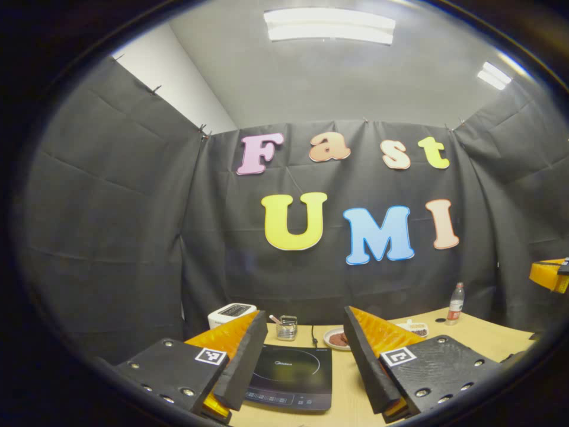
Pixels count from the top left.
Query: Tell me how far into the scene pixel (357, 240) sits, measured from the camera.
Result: approximately 93.0 cm
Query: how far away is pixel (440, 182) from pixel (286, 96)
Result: approximately 231.8 cm
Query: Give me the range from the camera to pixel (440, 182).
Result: approximately 94.8 cm
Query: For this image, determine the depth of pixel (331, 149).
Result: approximately 114.7 cm
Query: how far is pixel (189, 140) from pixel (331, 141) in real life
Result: approximately 105.2 cm
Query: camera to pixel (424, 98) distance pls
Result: approximately 160.1 cm
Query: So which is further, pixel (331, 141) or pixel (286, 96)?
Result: pixel (286, 96)
